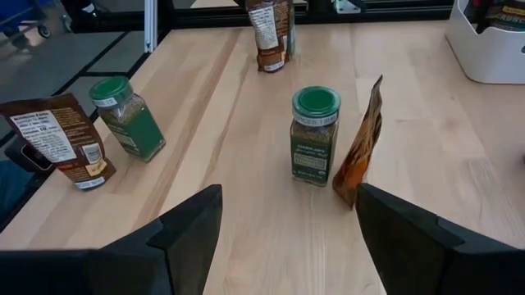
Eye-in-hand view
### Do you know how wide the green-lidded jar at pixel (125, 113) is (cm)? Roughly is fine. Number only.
5

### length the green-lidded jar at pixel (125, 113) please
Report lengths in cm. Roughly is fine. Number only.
11

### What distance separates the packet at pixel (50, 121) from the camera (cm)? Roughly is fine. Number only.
29

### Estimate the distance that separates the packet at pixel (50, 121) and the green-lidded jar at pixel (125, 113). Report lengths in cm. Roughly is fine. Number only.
8

